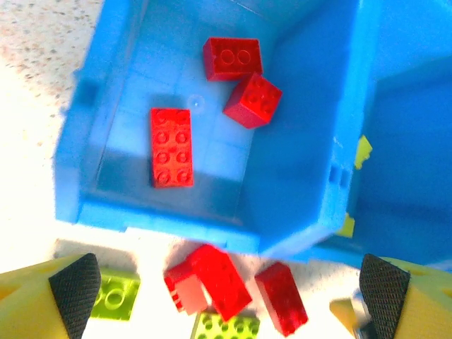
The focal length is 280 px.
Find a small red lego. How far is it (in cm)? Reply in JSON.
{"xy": [231, 58], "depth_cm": 24.1}
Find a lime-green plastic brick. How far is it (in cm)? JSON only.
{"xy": [120, 286], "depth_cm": 20.7}
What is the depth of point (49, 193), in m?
0.207
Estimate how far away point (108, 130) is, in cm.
21.0
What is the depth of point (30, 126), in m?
0.203
